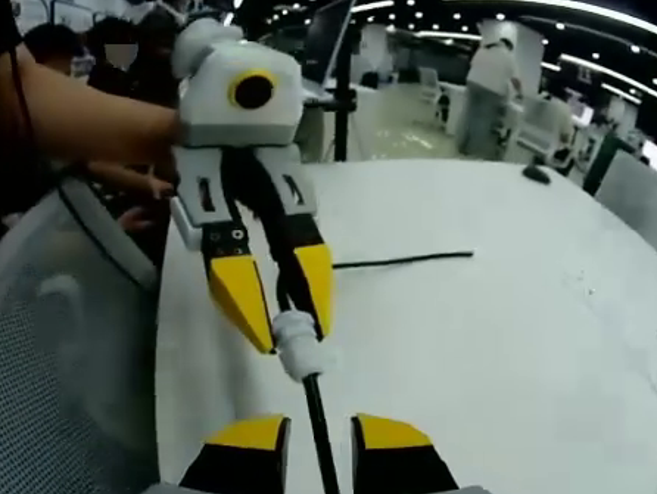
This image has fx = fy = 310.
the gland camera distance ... 0.138 m
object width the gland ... 0.020 m
